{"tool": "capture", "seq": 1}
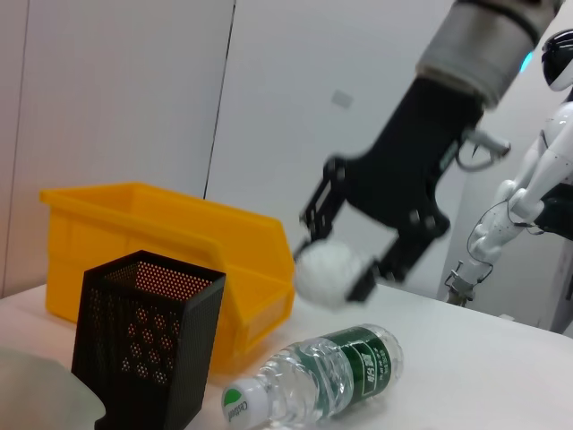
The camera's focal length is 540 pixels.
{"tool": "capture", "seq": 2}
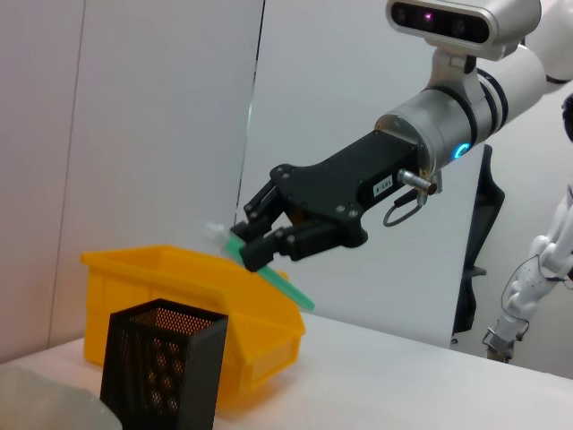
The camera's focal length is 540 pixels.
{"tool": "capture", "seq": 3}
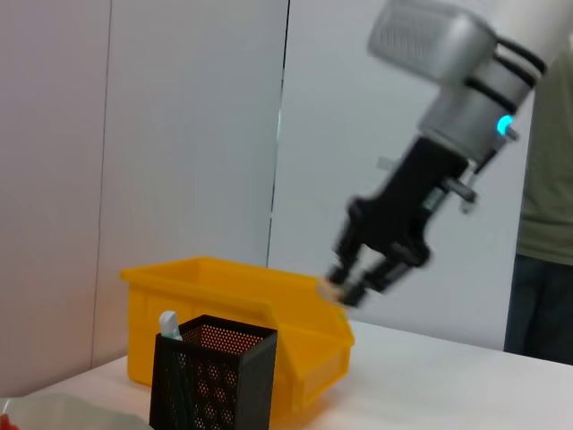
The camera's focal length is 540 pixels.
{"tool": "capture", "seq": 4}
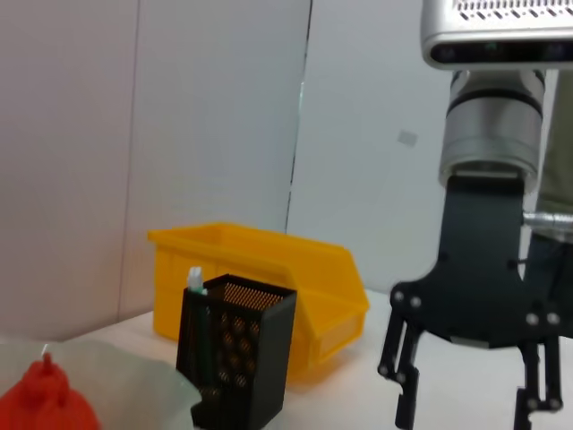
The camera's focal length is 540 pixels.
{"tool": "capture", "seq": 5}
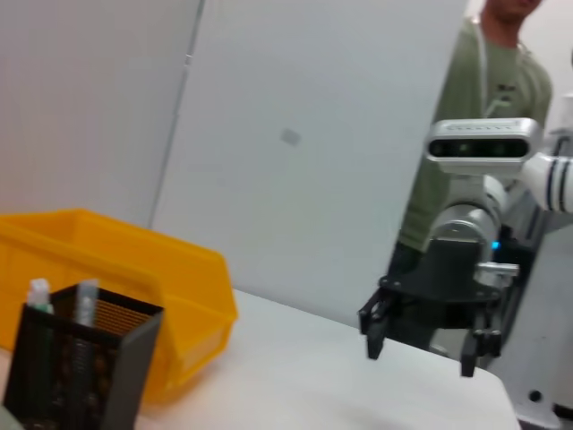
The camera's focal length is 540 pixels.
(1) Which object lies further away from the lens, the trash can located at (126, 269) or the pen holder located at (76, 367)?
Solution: trash can
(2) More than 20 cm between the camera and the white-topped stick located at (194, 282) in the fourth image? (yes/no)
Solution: yes
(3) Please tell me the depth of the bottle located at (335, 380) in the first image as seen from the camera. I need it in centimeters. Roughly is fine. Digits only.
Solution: 42
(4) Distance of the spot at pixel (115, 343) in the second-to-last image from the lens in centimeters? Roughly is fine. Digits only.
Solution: 59
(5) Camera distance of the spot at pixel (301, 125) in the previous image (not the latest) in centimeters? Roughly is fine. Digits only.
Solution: 97
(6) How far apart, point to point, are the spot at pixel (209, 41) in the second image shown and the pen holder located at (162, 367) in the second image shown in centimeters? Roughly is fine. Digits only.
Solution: 57
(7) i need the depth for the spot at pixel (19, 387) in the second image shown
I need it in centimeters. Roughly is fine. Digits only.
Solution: 43
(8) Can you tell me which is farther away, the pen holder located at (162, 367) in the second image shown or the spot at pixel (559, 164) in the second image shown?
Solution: spot at pixel (559, 164) in the second image shown
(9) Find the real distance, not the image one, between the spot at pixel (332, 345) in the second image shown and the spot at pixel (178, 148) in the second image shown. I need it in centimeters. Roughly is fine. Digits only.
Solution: 36
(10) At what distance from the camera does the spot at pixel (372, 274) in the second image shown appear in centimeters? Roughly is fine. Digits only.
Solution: 91
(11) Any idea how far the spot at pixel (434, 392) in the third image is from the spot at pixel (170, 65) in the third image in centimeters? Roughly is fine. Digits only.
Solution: 51
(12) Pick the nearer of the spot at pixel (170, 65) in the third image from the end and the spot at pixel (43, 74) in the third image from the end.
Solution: spot at pixel (43, 74) in the third image from the end
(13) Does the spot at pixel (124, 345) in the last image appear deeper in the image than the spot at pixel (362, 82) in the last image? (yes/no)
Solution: no
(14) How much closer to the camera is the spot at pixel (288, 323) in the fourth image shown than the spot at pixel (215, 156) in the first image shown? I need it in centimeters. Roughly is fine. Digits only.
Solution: 44
